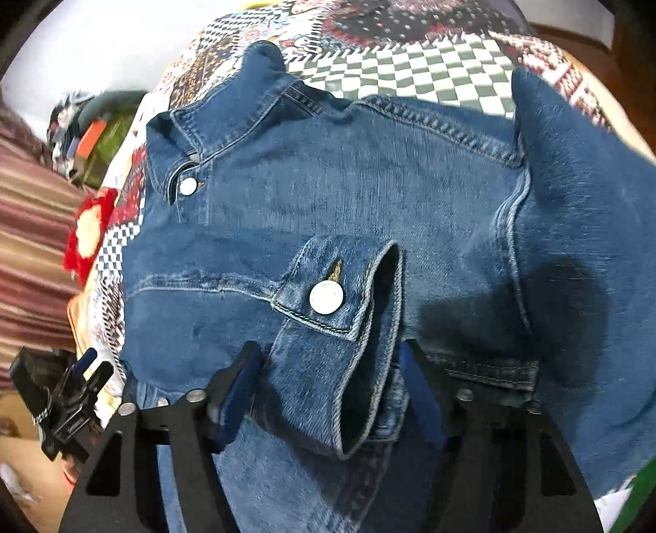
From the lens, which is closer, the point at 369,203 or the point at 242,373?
the point at 242,373

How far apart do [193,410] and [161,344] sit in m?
0.167

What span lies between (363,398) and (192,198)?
0.210 meters

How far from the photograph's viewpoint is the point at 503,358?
0.285 ft

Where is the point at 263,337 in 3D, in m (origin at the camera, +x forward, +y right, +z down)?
(0.143, -0.038, 0.042)

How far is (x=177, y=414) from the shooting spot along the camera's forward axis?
0.060 meters

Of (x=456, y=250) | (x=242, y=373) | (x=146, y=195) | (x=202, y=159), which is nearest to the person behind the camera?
(x=242, y=373)

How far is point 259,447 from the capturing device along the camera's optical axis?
11.6 centimetres

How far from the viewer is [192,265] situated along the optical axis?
19.2 cm

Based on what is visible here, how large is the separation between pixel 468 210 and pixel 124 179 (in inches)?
26.45

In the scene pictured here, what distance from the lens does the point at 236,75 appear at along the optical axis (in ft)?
0.577

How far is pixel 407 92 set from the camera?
155 millimetres

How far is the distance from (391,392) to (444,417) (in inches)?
1.89

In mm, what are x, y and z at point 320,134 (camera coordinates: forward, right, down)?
(158, -6, -89)

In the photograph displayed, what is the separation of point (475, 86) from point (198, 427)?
23.6 centimetres

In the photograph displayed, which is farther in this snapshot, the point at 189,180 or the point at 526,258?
the point at 189,180

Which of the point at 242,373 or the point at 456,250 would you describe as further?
the point at 456,250

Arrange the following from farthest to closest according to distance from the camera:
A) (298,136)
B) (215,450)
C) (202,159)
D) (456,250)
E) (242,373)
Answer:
(202,159) → (298,136) → (456,250) → (242,373) → (215,450)

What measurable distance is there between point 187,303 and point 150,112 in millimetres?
551

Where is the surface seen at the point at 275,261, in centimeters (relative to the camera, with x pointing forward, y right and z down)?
(15.3, -3.2, -0.3)

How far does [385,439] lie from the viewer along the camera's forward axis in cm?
9.7

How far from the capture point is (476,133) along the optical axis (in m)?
0.114

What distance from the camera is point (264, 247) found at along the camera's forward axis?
16.1cm
